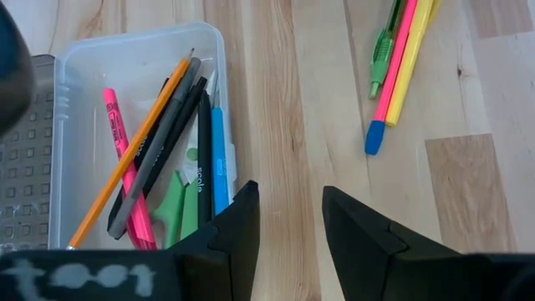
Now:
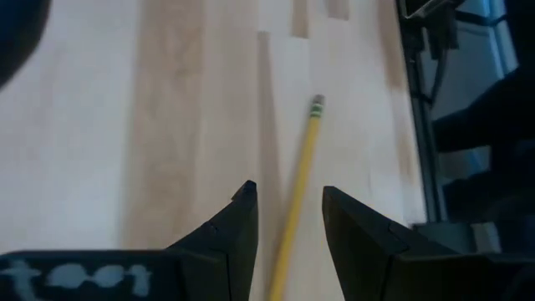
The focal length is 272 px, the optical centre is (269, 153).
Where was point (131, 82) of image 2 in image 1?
hidden
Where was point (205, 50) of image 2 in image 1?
[512, 202]
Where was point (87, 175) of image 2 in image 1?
out of view
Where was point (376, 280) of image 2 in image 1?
on the gripper
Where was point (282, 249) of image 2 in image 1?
out of view
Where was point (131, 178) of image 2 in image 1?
out of view
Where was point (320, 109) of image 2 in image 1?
out of view
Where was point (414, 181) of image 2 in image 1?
out of view
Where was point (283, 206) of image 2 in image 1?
out of view
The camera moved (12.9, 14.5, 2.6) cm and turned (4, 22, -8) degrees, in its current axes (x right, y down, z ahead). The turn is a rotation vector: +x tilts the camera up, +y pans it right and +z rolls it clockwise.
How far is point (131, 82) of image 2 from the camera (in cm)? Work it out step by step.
In image 1: hidden, so can't triangulate
Estimated depth ≈ 18.6 cm
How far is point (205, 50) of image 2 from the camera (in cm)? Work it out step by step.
In image 1: (512, 202)
Lens distortion: small
Corrected for the turn = (512, 202) rotated by (-4, -22, 8) degrees = (361, 230)
Shift in y = 230 − 50 = 180 px
Pixels from centre = 230 − 153 = 77 px
Depth = (focal length × move down − pixels from centre × move ahead) ÷ shift = (272 × 14.5 − 77 × 2.6) ÷ 180 = (3944 − 200.2) ÷ 180 = 3743.8 ÷ 180 = 20.8 cm
